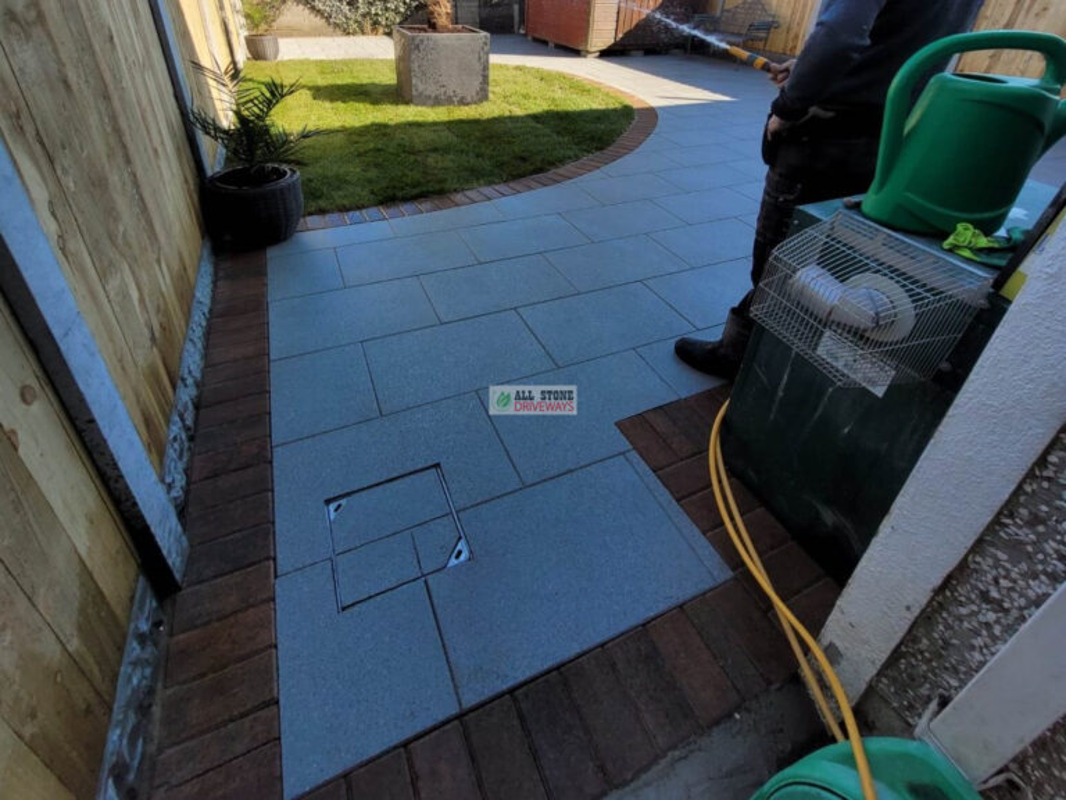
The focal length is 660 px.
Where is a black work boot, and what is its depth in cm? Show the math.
Location: (718, 350)
Endpoints: (686, 363), (750, 331)
Span in pixels = √((750 - 686)² + (363 - 331)²) = 72 px
Real span ≈ 23.5 cm
Distance = focal length · real span / span in pixels = 660 · 23.5 / 72 = 215.4 cm
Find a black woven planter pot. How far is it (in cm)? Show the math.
Location: (251, 207)
Endpoints: (204, 215), (303, 199)
Span in pixels = √((303 - 204)² + (215 - 199)²) = 100 px
Real span ≈ 41.7 cm
Distance = focal length · real span / span in pixels = 660 · 41.7 / 100 = 275.2 cm
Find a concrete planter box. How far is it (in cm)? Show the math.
Location: (442, 65)
Endpoints: (396, 57), (487, 74)
Span in pixels = √((487 - 396)² + (74 - 57)²) = 93 px
Real span ≈ 65.2 cm
Distance = focal length · real span / span in pixels = 660 · 65.2 / 93 = 462.7 cm
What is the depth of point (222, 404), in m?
2.00
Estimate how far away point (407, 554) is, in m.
1.63
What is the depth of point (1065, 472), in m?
1.00
